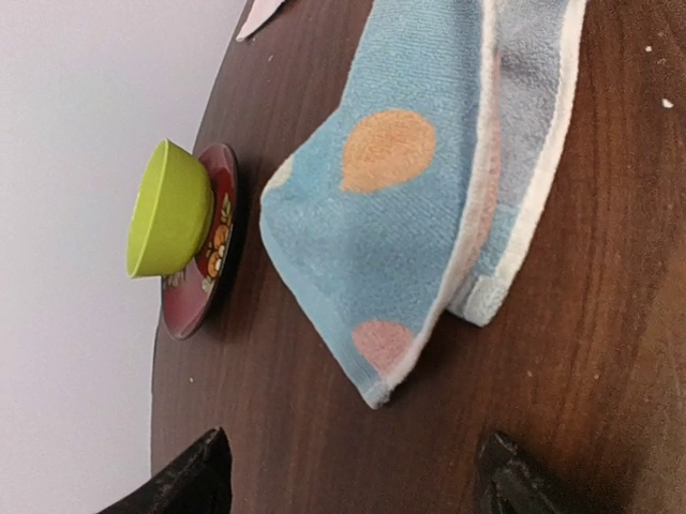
To look directly at the yellow bowl seen at [173, 211], should a person sharing the camera's viewpoint turn left or right?
left
Right or left: which direction should I push the red flowered plate seen at [189, 288] to close its gap with the photo's centre line?
right
If a pan meant to centre the red flowered plate seen at [189, 288] went the wrong way, which edge of the view would the red flowered plate seen at [189, 288] drift toward, right or left?
left
